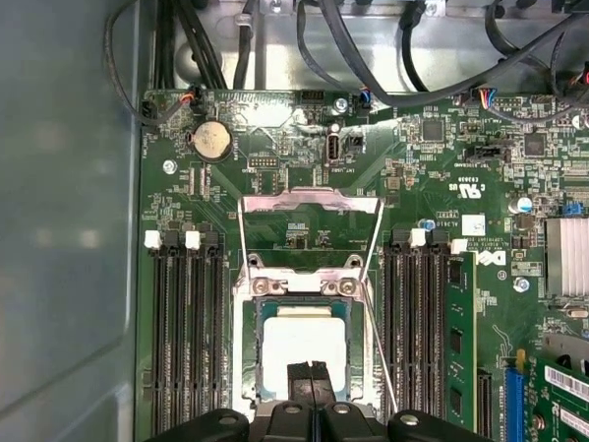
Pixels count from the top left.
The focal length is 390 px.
[request] how far away is the surface at x=58, y=236 from the camera in this shot
[reply] 13.9 cm
[request] how far away is the surface at x=576, y=154 from the camera in this shot
[reply] 22.2 cm
[request] how far away is the surface at x=566, y=11 from the camera in this shot
[reply] 17.9 cm
[request] how far away is the surface at x=488, y=362 from the camera in this shot
[reply] 21.5 cm
[request] how far away is the surface at x=522, y=304 from the camera in this shot
[reply] 21.6 cm
[request] how far away is the surface at x=30, y=92 from the camera in this shot
[reply] 12.1 cm
[request] What distance is the surface at x=184, y=239 from the camera at?
[reply] 20.3 cm
